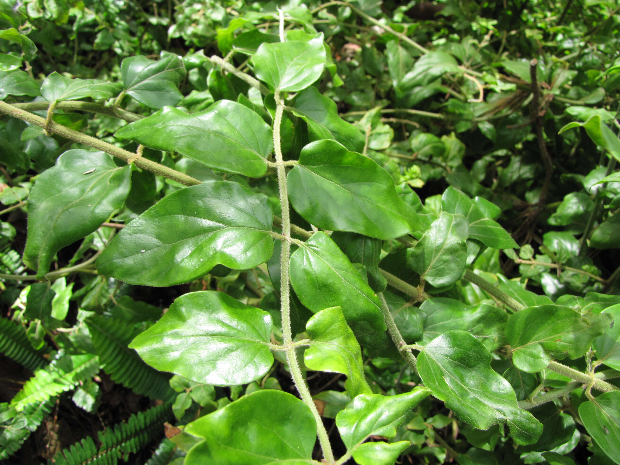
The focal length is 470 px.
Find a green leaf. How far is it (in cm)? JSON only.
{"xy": [191, 237], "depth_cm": 20.1}
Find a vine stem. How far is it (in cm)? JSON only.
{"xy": [397, 334], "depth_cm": 23.0}
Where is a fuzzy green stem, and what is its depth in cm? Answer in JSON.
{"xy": [81, 108], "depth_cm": 25.3}
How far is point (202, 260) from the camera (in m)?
0.20
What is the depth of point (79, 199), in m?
0.21
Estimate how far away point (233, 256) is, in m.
0.20
